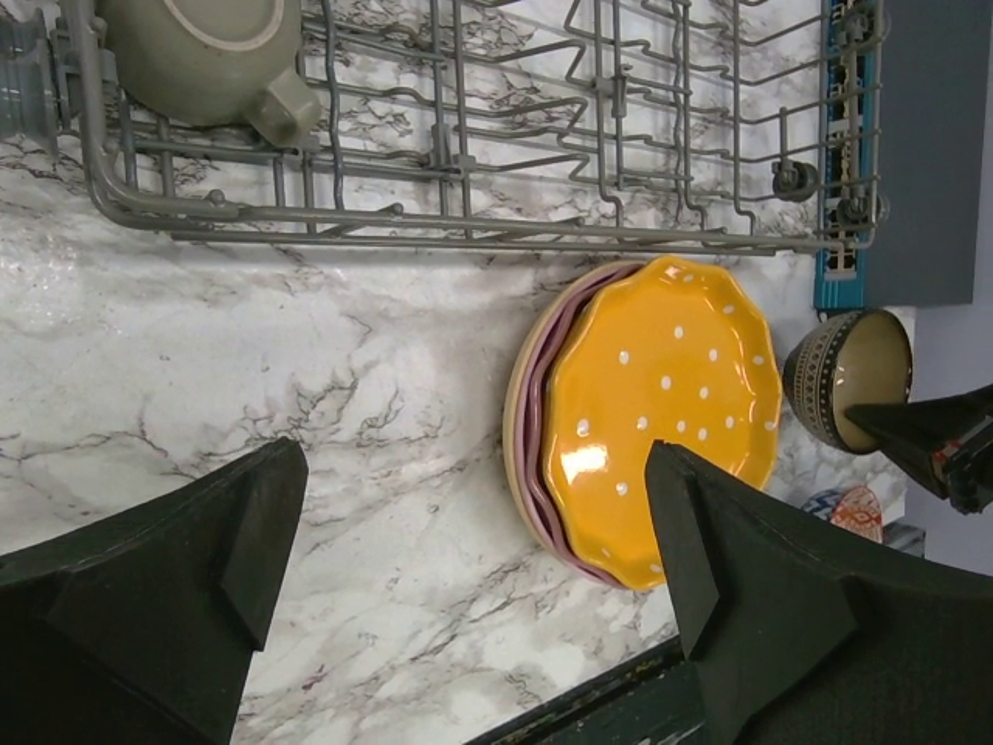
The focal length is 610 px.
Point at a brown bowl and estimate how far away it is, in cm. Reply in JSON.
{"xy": [854, 360], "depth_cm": 48.1}
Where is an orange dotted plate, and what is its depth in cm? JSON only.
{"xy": [667, 357], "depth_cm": 36.9}
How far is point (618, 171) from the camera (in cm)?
38.6
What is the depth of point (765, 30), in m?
0.490
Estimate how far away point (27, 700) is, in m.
0.066
